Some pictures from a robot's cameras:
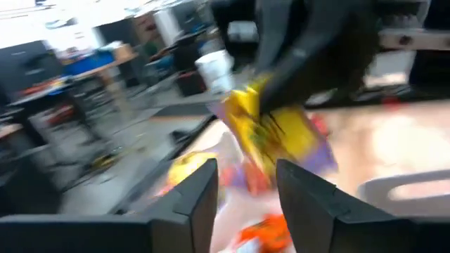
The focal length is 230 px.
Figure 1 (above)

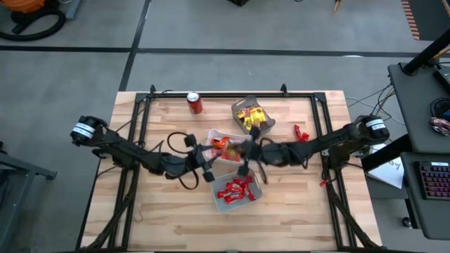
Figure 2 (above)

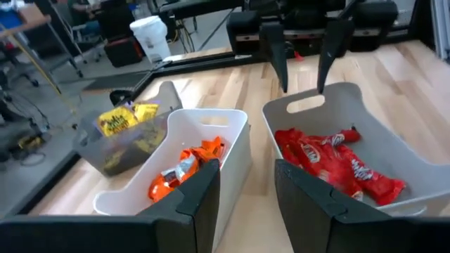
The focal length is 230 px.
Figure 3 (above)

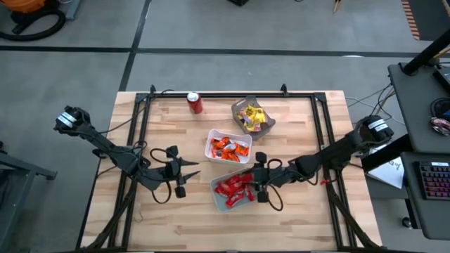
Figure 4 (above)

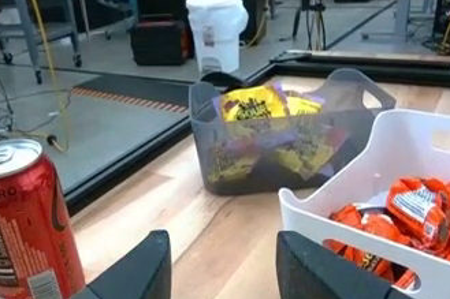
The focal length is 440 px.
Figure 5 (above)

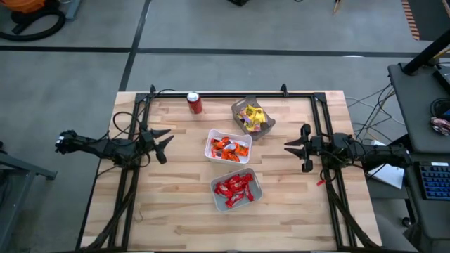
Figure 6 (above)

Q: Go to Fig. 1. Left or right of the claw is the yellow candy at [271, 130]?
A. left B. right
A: B. right
